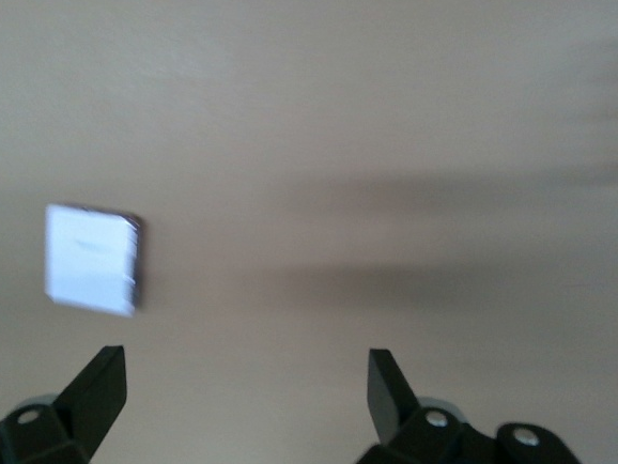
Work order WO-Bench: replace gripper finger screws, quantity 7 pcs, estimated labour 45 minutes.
Question: How far left/right must the TCP travel to sit in line with the point at x=92, y=257? Tell me briefly.
Answer: For the point at x=92, y=257: 5.7 inches to the left.

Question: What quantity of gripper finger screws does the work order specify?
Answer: The work order specifies 7 pcs.

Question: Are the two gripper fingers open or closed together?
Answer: The gripper fingers are open, with a wide gap between them.

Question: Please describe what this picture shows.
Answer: The picture shows a small, pale, roughly square object on a plain beige-grey surface, with two black gripper fingers visible at the lower edge.

